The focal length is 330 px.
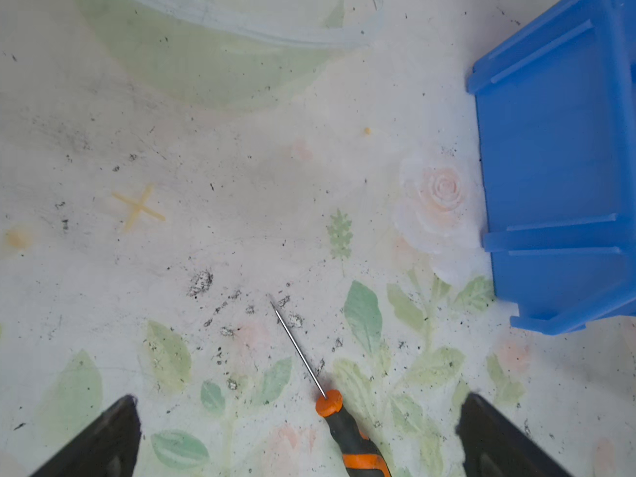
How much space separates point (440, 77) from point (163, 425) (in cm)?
33.3

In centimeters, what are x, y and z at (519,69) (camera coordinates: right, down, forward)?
(16.1, -12.7, 26.7)

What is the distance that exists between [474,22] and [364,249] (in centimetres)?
24.2

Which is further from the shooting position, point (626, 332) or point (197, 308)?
point (626, 332)

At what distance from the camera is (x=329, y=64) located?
25.8 centimetres

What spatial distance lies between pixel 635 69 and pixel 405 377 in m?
0.332

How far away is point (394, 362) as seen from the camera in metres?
0.261

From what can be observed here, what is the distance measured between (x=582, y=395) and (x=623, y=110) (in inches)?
10.57

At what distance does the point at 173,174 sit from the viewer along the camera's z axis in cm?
20.8

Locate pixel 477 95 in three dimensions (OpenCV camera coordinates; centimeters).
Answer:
(14.7, -12.5, 30.9)

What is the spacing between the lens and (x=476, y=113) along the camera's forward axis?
312mm

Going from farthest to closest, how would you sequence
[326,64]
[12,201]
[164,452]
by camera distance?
[326,64] > [164,452] > [12,201]

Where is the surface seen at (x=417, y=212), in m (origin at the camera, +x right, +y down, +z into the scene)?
(0.083, -0.021, 0.279)

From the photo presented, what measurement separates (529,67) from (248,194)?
23.5 centimetres

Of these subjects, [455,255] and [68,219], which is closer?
[68,219]

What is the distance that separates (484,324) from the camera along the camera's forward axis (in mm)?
299

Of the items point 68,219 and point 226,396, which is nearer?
point 68,219

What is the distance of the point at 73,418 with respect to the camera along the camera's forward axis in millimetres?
180

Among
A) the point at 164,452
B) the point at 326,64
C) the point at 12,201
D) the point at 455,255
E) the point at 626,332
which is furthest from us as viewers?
the point at 626,332

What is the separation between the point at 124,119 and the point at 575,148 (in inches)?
11.82

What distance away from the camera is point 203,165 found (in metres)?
0.216

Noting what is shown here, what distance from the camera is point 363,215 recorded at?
0.852ft

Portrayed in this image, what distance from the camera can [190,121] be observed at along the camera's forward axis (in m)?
0.215
